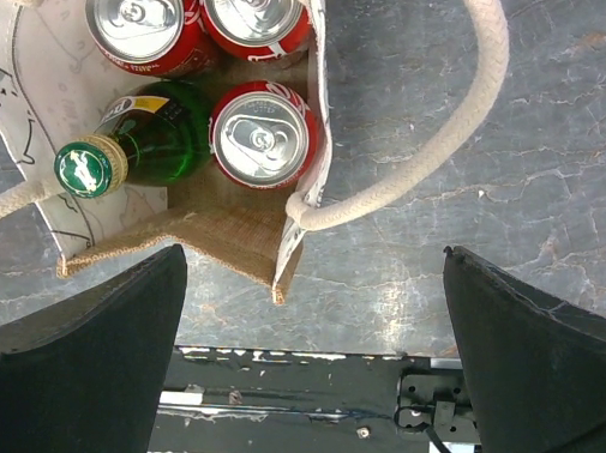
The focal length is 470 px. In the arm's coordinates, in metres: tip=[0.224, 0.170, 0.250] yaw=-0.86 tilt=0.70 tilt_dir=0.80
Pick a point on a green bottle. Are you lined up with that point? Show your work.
Green bottle: pixel (149, 142)
Where the gripper would land if lowered straight down: (324, 220)
Gap right in the image: about -0.095 m
Gap up in the image: about 0.033 m
Image right, in the arm's axes = (cos(yaw), sin(yaw)) = (cos(-0.86), sin(-0.86)) = (0.652, -0.758)
Image up, in the arm's axes = (-sin(yaw), cos(yaw)) = (0.758, 0.652)
Move = gap right * image right + gap up * image up = -0.095 * (0.652, -0.758) + 0.033 * (0.758, 0.652) = (-0.037, 0.094) m
New position = tip + move = (0.224, 0.170) + (-0.037, 0.094) = (0.187, 0.264) m
Distance to move = sqrt((-0.037)^2 + 0.094^2) = 0.101 m
Lined up (within 0.02 m)? 0.101 >= 0.02, so no
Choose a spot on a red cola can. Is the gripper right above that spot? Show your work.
Red cola can: pixel (142, 1)
Where the gripper would land if lowered straight down: (324, 220)
Gap right in the image: about -0.101 m
Gap up in the image: about 0.107 m
Image right, in the arm's axes = (cos(yaw), sin(yaw)) = (cos(-0.86), sin(-0.86)) = (0.652, -0.758)
Image up, in the arm's axes = (-sin(yaw), cos(yaw)) = (0.758, 0.652)
Move = gap right * image right + gap up * image up = -0.101 * (0.652, -0.758) + 0.107 * (0.758, 0.652) = (0.015, 0.146) m
New position = tip + move = (0.224, 0.170) + (0.015, 0.146) = (0.239, 0.316) m
Distance to move = sqrt(0.015^2 + 0.146^2) = 0.147 m
Lined up (within 0.02 m)? 0.147 >= 0.02, so no
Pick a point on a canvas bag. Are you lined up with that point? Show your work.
Canvas bag: pixel (43, 82)
Where the gripper would land if lowered straight down: (324, 220)
Gap right in the image: about -0.172 m
Gap up in the image: about 0.067 m
Image right, in the arm's axes = (cos(yaw), sin(yaw)) = (cos(-0.86), sin(-0.86)) = (0.652, -0.758)
Image up, in the arm's axes = (-sin(yaw), cos(yaw)) = (0.758, 0.652)
Move = gap right * image right + gap up * image up = -0.172 * (0.652, -0.758) + 0.067 * (0.758, 0.652) = (-0.061, 0.174) m
New position = tip + move = (0.224, 0.170) + (-0.061, 0.174) = (0.163, 0.344) m
Distance to move = sqrt((-0.061)^2 + 0.174^2) = 0.184 m
Lined up (within 0.02 m)? 0.184 >= 0.02, so no
